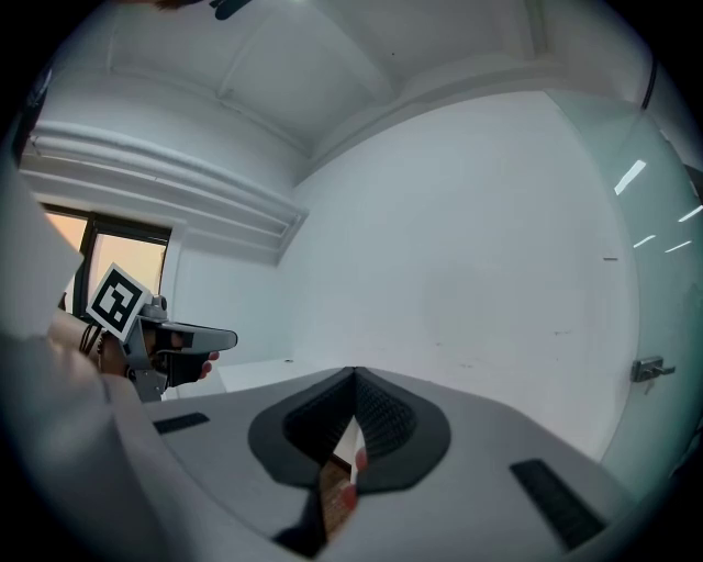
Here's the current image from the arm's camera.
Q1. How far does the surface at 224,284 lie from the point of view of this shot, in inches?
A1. The depth is 47.0 inches.

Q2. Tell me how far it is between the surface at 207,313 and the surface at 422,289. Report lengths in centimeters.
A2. Somewhere around 152.4 centimeters.

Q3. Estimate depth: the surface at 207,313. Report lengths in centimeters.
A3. About 105.4 centimeters from the camera.

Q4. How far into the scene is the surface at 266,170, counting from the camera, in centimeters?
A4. Approximately 144.8 centimeters.

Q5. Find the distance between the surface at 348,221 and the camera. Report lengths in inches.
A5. 42.8 inches.

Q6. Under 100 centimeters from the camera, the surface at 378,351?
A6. yes

